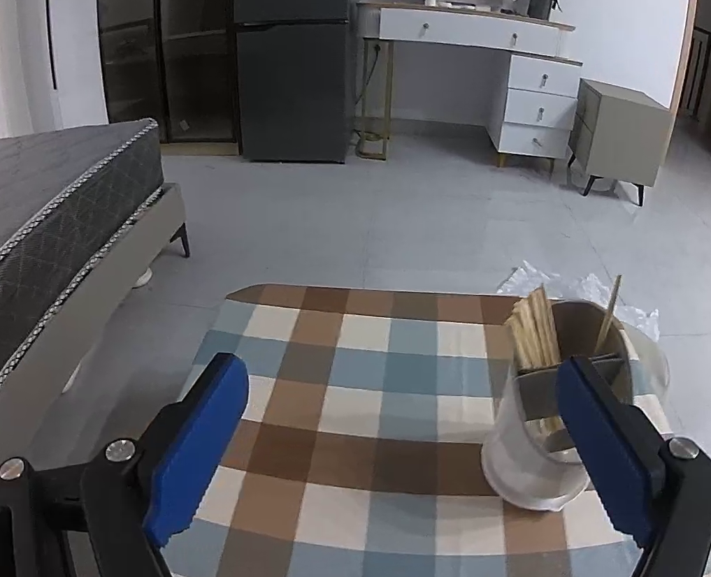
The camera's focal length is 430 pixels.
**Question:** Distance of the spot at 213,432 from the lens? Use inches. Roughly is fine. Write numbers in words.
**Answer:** Four inches.

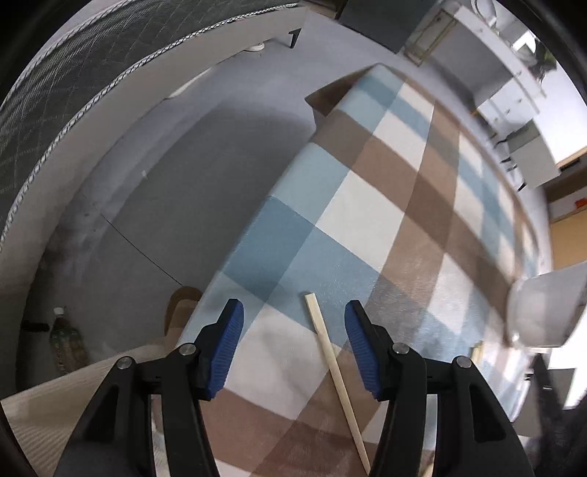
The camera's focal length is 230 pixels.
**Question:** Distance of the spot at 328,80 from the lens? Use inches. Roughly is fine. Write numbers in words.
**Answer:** Twenty-eight inches.

